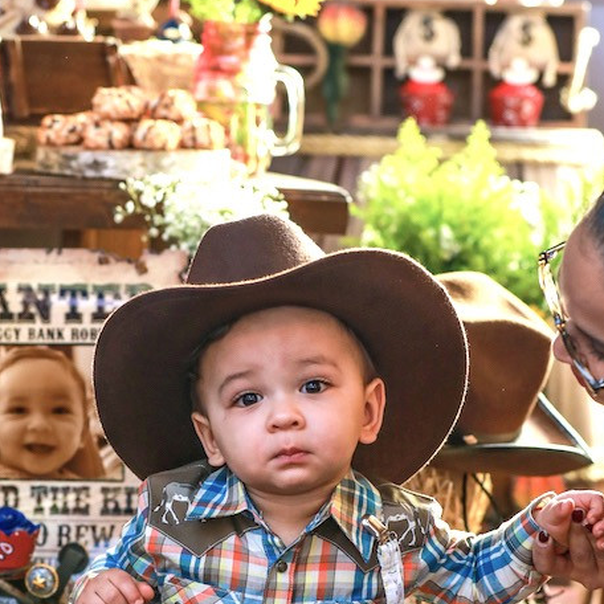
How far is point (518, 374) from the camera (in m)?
2.248
